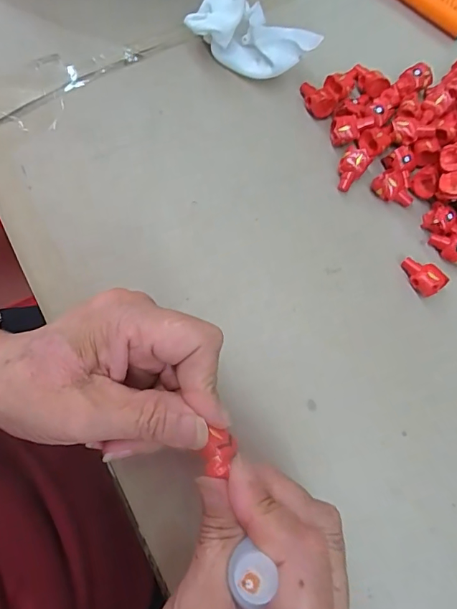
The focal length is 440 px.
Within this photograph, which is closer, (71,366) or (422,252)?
(71,366)

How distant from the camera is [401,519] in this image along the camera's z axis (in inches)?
9.48

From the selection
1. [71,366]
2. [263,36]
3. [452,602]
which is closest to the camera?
[71,366]

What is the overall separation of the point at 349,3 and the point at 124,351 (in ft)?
0.99

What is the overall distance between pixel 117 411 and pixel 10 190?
0.18 metres

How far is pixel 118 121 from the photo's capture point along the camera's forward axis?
28.8 cm

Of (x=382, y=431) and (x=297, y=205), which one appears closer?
(x=382, y=431)

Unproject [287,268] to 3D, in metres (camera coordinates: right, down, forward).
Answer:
(0.035, -0.022, 0.272)

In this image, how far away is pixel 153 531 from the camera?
245mm

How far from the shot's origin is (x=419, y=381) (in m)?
0.26

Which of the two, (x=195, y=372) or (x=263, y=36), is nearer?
(x=195, y=372)

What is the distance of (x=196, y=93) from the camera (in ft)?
0.97

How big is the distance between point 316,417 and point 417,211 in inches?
5.69

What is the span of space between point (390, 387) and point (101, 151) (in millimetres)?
230

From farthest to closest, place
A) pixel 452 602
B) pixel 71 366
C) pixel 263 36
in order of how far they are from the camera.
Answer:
1. pixel 263 36
2. pixel 452 602
3. pixel 71 366

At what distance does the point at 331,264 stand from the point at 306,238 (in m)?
0.02

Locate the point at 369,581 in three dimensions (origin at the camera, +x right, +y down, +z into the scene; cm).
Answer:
(7.2, 14.3, 23.2)

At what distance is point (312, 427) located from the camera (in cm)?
24.9

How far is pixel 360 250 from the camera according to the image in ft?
0.92

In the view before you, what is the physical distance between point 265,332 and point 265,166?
108 mm

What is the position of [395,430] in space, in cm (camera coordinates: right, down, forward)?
(9.3, 7.1, 25.4)

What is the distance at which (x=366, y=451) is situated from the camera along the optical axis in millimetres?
249

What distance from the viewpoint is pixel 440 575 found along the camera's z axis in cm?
23.5
